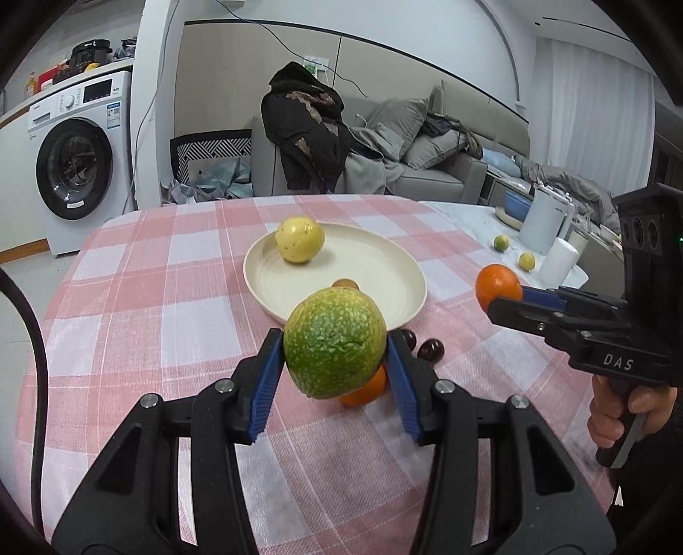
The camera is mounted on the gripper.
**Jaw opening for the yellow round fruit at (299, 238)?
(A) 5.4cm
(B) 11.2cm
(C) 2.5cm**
A

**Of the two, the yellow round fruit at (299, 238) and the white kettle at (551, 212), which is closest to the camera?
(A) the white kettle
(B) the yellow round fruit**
B

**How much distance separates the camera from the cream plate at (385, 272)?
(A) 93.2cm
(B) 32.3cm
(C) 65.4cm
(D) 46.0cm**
B

